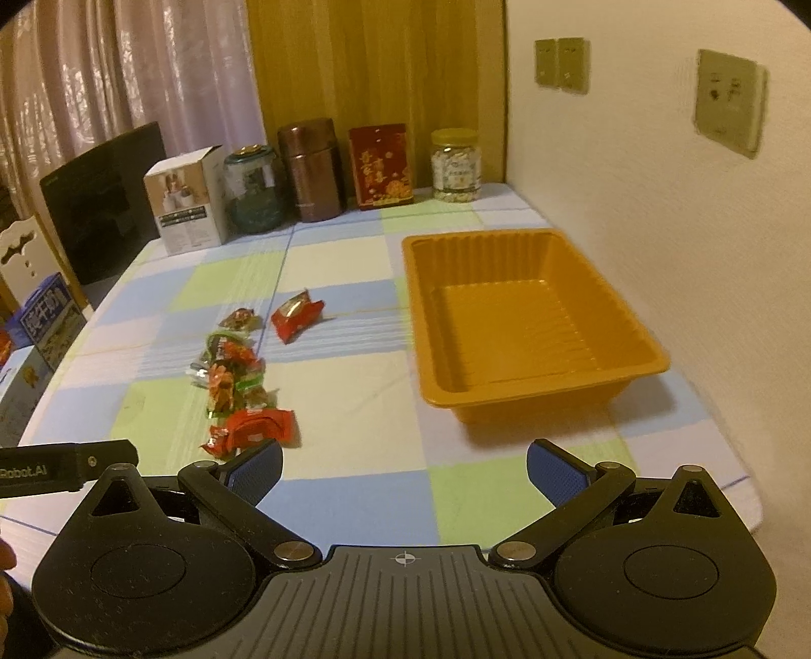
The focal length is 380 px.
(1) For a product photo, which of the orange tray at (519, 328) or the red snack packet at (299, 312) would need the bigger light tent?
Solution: the orange tray
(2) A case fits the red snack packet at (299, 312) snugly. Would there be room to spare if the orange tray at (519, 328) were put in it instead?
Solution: no
